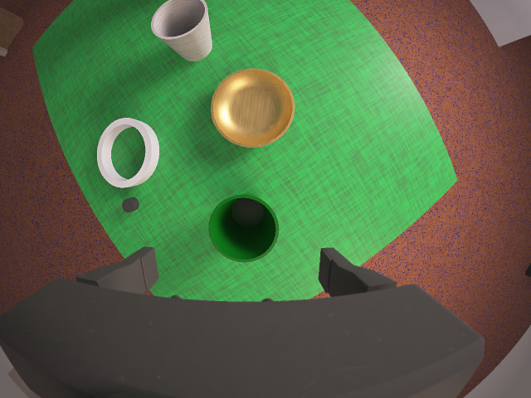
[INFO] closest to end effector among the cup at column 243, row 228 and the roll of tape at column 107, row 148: cup
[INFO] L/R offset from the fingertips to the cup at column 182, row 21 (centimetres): 8 to the left
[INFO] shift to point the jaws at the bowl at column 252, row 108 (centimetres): 1 to the right and 14 up
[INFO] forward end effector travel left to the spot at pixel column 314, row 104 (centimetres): 16
